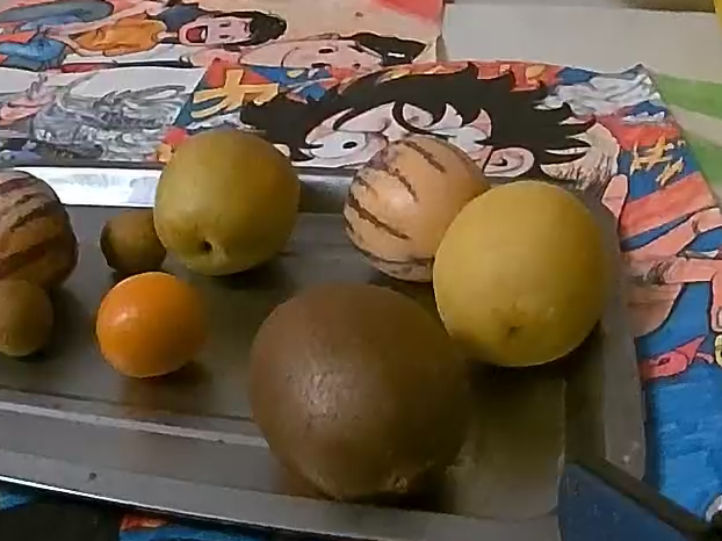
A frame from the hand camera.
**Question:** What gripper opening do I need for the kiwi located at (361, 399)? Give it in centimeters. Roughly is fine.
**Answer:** 6

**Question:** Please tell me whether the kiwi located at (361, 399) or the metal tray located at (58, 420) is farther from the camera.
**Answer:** metal tray

